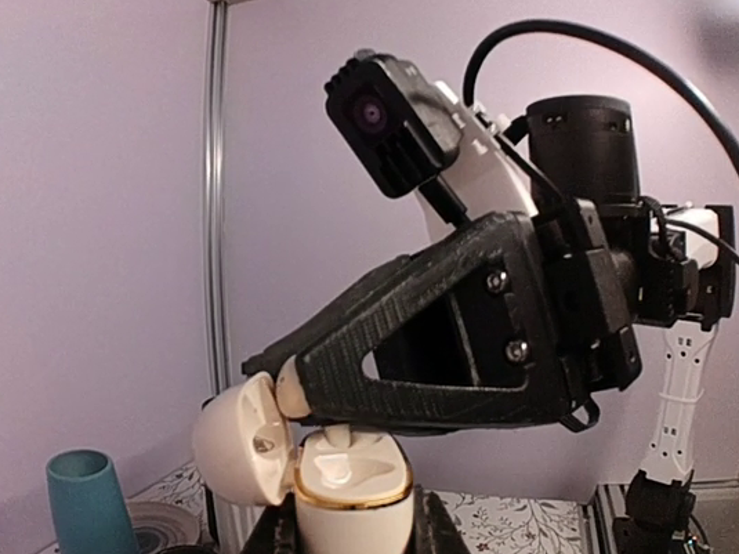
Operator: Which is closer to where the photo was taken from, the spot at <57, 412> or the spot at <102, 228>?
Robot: spot at <57, 412>
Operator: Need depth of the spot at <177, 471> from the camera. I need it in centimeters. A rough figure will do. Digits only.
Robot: 78
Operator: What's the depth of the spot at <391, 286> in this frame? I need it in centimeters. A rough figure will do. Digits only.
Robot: 12
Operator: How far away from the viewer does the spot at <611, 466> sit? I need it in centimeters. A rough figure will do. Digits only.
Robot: 70
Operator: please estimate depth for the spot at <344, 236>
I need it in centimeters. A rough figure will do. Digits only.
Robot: 82
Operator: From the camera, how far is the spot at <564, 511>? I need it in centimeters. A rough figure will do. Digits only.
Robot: 64
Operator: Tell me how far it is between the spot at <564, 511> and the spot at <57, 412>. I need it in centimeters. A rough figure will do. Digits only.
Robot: 78
